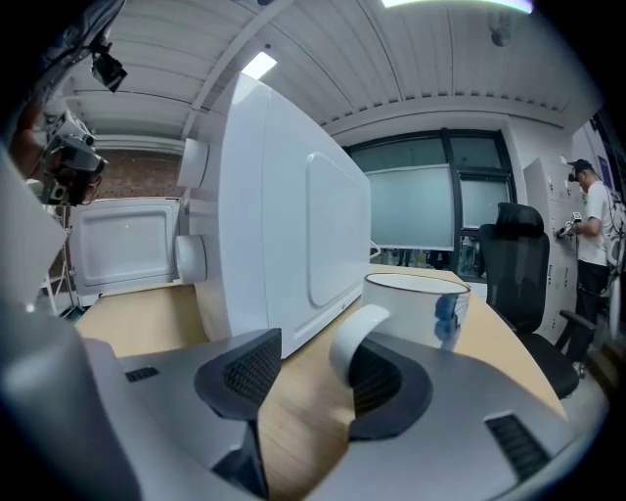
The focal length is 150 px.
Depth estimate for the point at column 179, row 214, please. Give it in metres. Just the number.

0.34

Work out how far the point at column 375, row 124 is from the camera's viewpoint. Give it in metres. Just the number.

1.70

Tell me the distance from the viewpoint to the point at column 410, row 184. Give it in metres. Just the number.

1.90

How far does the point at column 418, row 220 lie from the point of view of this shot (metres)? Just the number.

1.91

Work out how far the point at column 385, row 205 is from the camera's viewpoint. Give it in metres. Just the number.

2.19

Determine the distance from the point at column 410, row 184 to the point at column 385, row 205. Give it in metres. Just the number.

0.52

